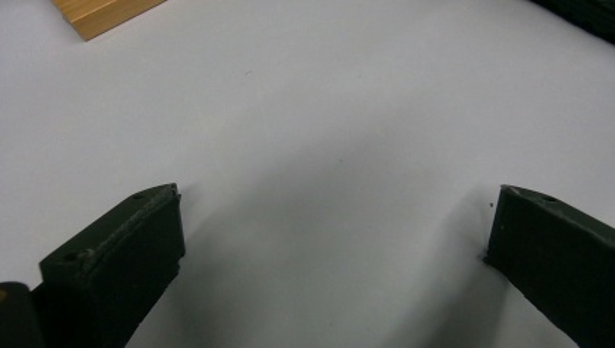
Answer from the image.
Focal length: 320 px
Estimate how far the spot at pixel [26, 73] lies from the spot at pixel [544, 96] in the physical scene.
around 21.3 centimeters
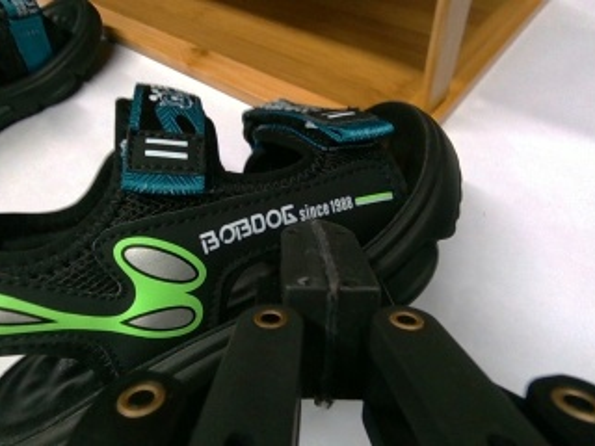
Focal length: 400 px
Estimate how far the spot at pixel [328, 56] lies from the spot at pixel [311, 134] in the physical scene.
around 15.9 centimeters
